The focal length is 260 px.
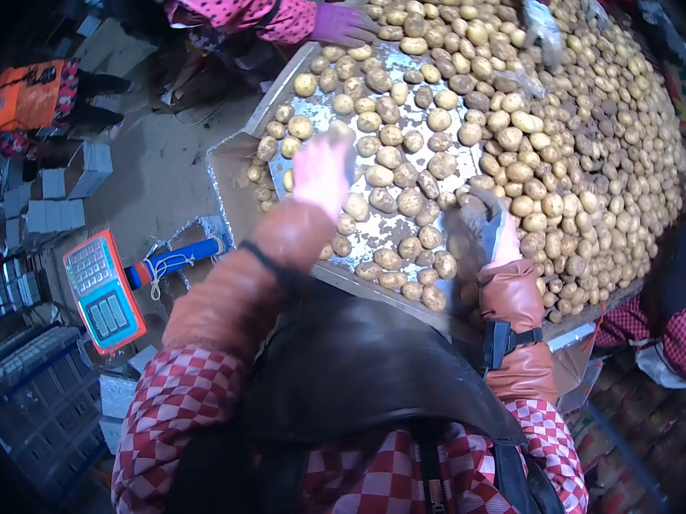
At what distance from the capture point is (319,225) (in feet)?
1.21

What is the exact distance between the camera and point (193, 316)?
0.25m

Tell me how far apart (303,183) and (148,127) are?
1.90 metres

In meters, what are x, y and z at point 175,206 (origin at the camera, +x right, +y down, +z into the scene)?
(-1.104, -0.329, 1.456)

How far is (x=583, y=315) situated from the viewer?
18.73 inches

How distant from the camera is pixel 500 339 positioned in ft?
0.98

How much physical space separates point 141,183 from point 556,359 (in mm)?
2579

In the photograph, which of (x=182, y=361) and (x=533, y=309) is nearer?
(x=182, y=361)

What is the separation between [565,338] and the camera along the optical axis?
49.9 centimetres

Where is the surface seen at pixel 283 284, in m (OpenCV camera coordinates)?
(-0.080, 0.036, 0.344)

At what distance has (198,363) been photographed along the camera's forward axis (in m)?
0.21

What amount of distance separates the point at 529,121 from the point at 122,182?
246.1 centimetres

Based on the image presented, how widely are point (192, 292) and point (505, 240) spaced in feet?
1.43

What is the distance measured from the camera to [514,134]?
375 millimetres

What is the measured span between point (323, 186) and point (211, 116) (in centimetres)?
138.4

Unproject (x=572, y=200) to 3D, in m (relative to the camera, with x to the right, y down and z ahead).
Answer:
(0.469, -0.117, 0.379)

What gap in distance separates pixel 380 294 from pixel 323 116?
0.38 metres

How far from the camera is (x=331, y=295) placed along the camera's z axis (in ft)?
1.65

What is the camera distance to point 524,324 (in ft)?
0.99
